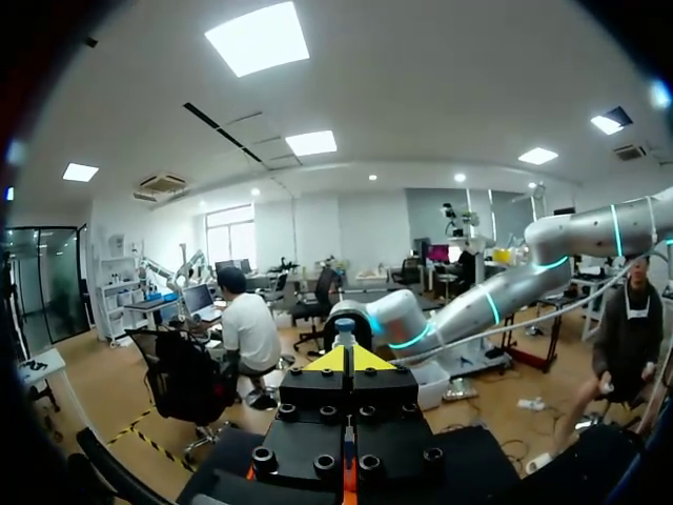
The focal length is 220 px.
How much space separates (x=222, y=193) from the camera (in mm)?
3745

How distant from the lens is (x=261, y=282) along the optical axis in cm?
446.6

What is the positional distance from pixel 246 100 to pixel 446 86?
1.814 meters

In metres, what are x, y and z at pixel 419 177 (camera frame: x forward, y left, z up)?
(4.060, -1.431, 1.716)

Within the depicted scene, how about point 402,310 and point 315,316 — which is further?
point 315,316

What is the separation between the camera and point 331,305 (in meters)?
2.730

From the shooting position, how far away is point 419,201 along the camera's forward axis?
502.8 centimetres

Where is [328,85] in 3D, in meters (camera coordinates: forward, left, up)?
(1.476, 0.160, 1.536)

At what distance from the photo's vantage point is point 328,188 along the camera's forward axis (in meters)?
4.668

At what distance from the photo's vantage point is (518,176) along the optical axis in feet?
11.174

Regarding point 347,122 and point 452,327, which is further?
point 347,122

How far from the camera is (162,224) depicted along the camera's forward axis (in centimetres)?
375.0

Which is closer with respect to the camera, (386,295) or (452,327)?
(452,327)

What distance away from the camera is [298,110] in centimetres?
182.2

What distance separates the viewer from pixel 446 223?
200.01 inches

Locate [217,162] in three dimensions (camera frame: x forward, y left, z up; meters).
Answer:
(2.595, 1.882, 1.461)

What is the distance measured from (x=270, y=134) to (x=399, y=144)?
1.767m

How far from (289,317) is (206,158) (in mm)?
2805

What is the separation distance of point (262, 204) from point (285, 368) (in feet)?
13.336

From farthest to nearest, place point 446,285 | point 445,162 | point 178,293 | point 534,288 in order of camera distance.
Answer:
1. point 446,285
2. point 445,162
3. point 178,293
4. point 534,288

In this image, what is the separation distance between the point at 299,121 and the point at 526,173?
4.325 m

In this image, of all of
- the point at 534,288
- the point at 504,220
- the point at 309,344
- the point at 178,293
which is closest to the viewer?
the point at 534,288

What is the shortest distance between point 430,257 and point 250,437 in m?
4.921
